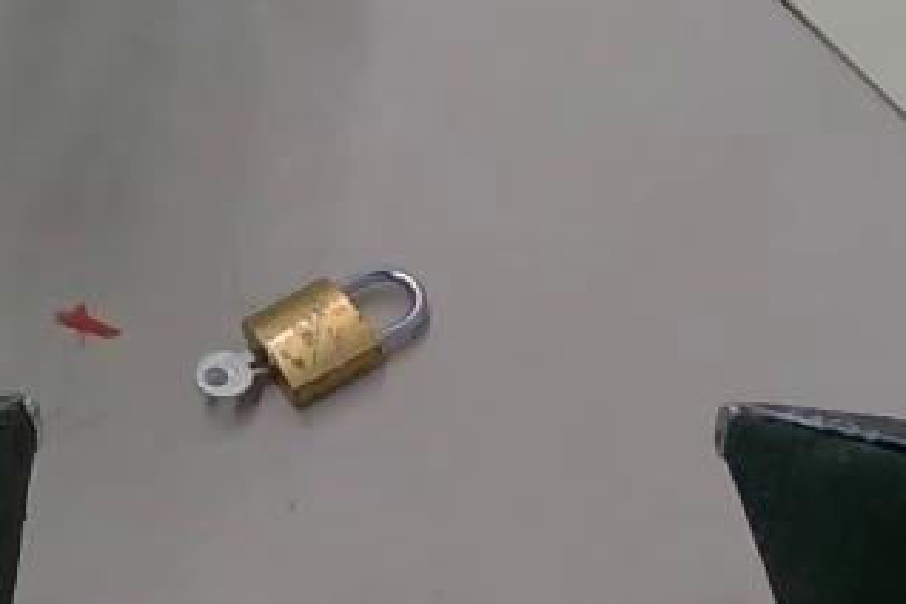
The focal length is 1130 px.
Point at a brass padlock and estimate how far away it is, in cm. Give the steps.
Location: (309, 340)
Edge pixels: (290, 297), (337, 385)
Span in the image = sqrt((337 - 290)^2 + (385 - 297)^2) = 100 px
Real span ≈ 2.2 cm
Distance = focal length * real span / span in the image = 1130 * 2.2 / 100 = 24.9 cm
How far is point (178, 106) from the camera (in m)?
0.284
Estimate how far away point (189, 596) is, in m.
0.208
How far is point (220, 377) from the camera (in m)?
0.237
